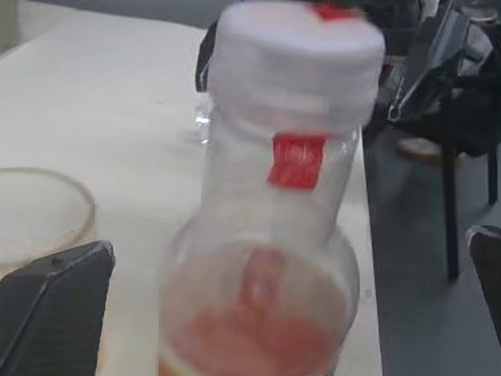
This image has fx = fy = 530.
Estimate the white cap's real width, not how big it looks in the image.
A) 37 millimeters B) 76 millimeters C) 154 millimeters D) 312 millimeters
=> A
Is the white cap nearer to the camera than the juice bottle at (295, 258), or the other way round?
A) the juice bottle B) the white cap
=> B
